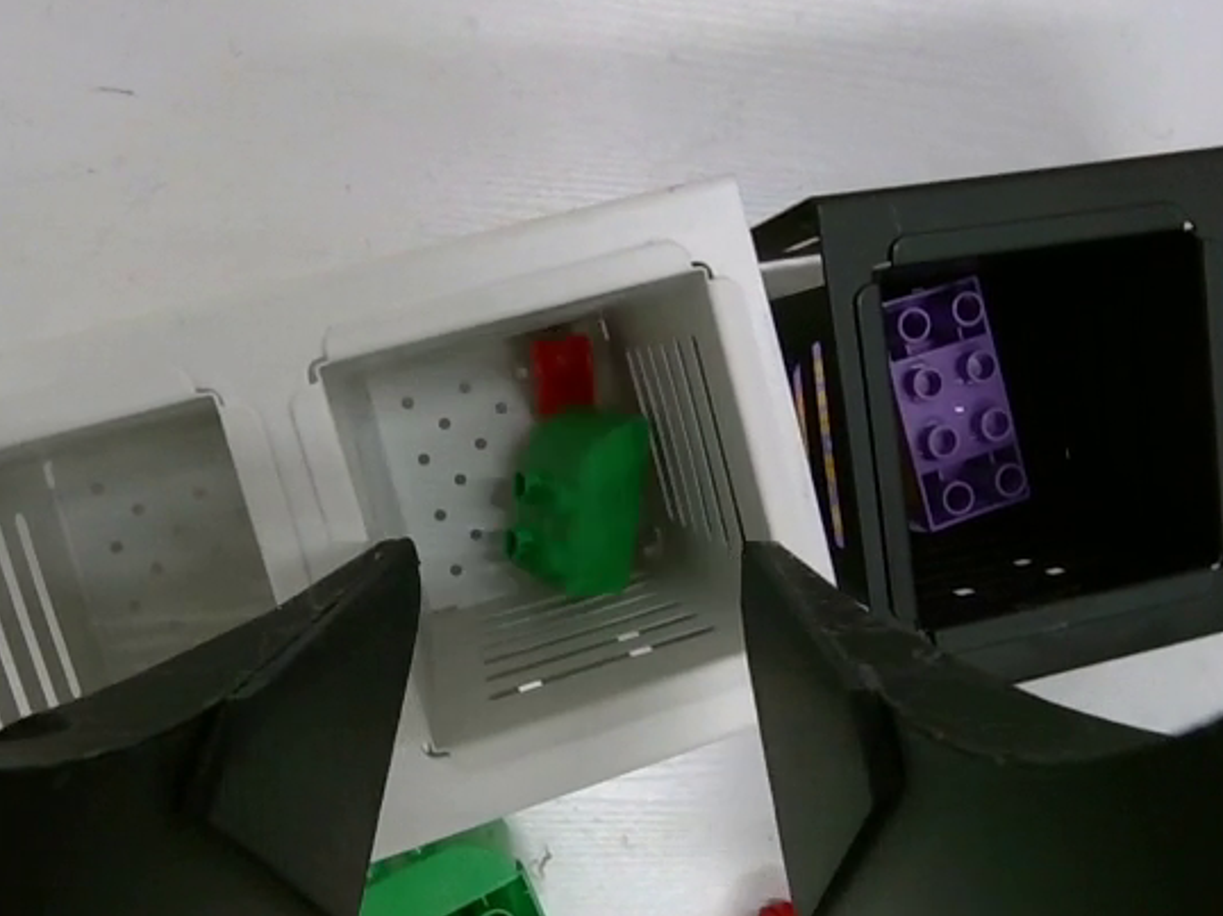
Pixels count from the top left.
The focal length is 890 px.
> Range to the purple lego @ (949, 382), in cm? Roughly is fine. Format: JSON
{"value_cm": 24}
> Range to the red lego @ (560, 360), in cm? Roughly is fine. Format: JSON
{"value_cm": 26}
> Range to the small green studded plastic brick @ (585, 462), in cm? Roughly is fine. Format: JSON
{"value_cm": 23}
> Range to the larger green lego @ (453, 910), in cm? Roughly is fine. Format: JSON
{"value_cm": 27}
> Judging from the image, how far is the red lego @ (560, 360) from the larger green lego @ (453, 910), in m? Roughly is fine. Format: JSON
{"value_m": 0.17}
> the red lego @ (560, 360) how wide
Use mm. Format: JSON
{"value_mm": 17}
